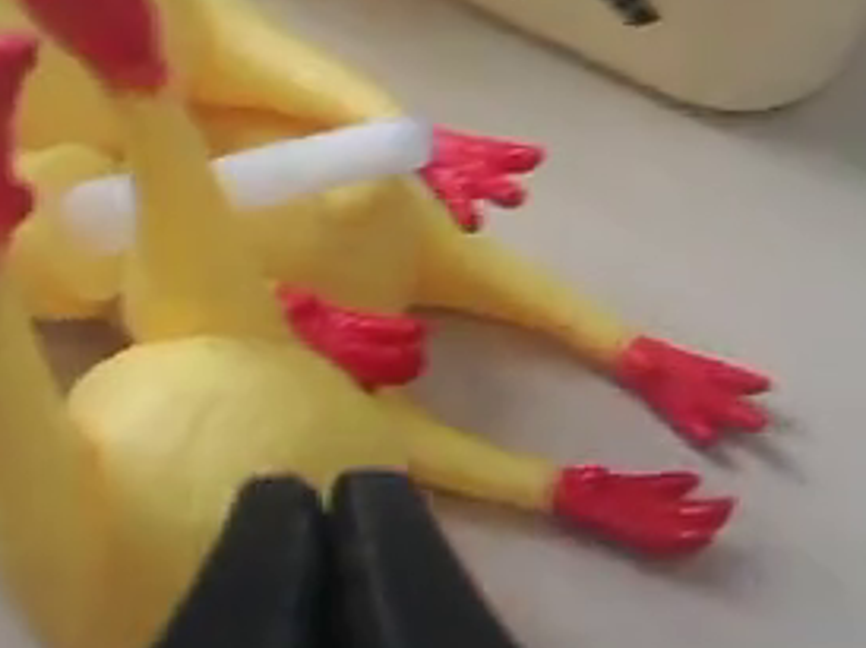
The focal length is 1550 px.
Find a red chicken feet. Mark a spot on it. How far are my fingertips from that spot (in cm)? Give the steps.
Where the fingertips would meet: pixel (318, 587), depth ~ 12.0 cm
Red chicken feet: pixel (700, 393), depth ~ 43.5 cm
Ahead = object depth - fingertip depth = 43.5 - 12.0 = 31.5 cm
Right of the fingertips ~ 10.5 cm
Down from the fingertips ~ 2.9 cm
Distance = sqrt(ahead**2 + right**2 + down**2) = sqrt(31.5**2 + 10.5**2 + 2.9**2) = 33.3 cm
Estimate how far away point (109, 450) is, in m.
0.291
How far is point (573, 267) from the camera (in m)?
0.480
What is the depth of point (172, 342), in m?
0.312
